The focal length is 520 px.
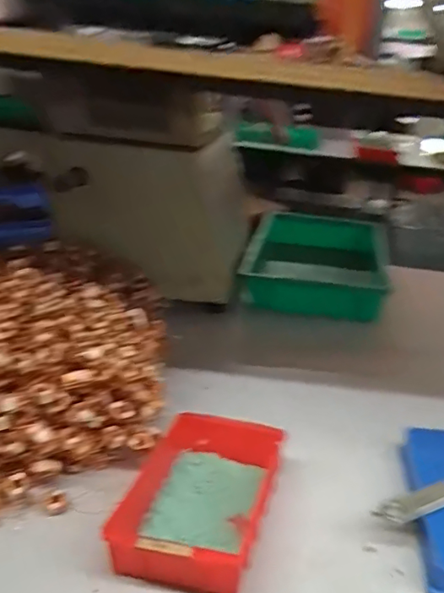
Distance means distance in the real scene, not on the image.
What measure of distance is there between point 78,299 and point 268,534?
36.3 cm

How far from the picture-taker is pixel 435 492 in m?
0.513

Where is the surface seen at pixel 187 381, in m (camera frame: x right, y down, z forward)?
(-0.046, 0.134, 0.805)

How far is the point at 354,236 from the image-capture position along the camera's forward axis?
4.233 ft

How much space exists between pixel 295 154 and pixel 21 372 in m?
2.418

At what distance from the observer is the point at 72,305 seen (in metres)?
0.673

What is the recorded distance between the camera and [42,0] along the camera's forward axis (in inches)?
22.78

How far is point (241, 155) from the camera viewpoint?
2.754 m

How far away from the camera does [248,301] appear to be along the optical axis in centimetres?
101.7

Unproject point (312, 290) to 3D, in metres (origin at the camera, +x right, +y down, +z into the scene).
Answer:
(0.181, -0.007, 1.003)

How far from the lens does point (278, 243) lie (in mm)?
1334

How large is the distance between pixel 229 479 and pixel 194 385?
21.9 centimetres

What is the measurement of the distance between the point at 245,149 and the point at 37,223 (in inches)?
67.09

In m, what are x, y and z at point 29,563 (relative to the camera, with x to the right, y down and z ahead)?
(-0.181, 0.259, 0.506)

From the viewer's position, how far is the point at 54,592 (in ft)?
1.558

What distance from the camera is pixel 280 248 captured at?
1.329 meters
